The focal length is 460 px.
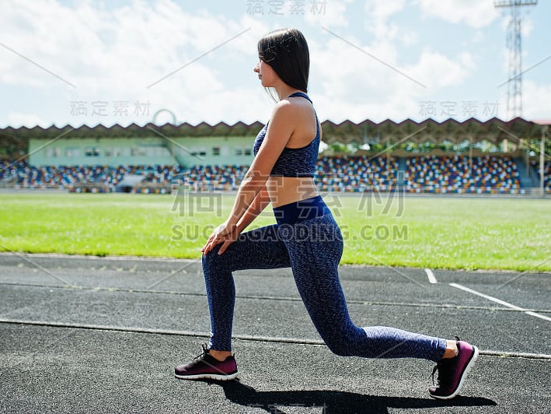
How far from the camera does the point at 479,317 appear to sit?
435 centimetres

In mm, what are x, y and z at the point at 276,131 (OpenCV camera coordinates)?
(4, -372, 2278)

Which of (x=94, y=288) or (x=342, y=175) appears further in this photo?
(x=342, y=175)

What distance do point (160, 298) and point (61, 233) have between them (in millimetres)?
7452

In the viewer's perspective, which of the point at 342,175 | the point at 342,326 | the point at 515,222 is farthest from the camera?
the point at 342,175

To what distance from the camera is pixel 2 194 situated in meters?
41.7

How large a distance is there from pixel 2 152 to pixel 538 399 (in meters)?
72.1

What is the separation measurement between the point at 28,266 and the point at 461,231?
1037cm

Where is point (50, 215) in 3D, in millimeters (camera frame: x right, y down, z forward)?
(-8386, 304, 17570)

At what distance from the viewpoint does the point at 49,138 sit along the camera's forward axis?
56746 millimetres

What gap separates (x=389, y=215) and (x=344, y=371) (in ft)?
59.3

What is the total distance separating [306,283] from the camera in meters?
2.40

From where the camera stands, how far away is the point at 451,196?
41.6 meters

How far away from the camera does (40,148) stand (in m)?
57.2

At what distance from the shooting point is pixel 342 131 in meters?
48.0

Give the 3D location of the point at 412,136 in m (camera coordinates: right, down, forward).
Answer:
(14.61, -7.51, 49.25)

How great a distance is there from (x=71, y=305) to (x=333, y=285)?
3.32 meters

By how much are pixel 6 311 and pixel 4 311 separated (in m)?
0.02

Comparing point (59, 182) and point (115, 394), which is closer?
point (115, 394)

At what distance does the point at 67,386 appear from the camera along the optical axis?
8.96 ft

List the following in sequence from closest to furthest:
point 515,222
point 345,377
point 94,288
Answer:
1. point 345,377
2. point 94,288
3. point 515,222

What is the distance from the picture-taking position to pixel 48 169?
55.4 meters

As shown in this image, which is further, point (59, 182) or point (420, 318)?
point (59, 182)
